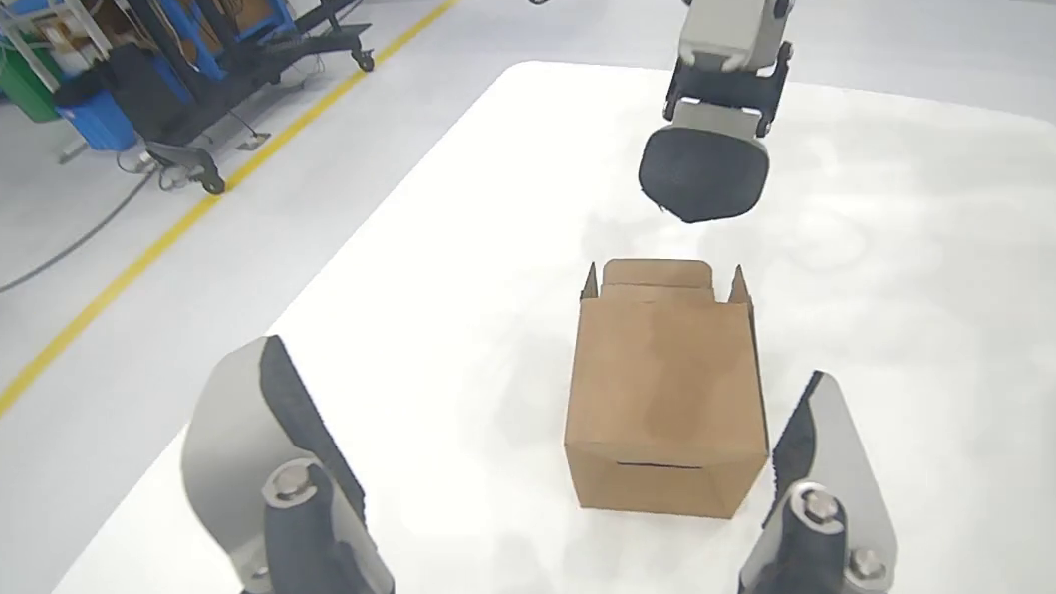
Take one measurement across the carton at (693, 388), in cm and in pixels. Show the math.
Real size ≈ 8.2 cm
Edges: (570, 379), (761, 394)
Size in the image = √((761 − 570)² + (394 − 379)²) = 192 px
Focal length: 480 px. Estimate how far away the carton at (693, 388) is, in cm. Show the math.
Distance = focal length × real size / size in the image = 480 × 8.2 / 192 = 20.5 cm
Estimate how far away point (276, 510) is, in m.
0.070
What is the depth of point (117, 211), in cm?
180.2
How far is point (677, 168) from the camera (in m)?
0.246
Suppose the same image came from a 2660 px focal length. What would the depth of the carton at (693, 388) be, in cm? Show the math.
Distance = focal length × real size / size in the image = 2660 × 8.2 / 192 = 113.6 cm
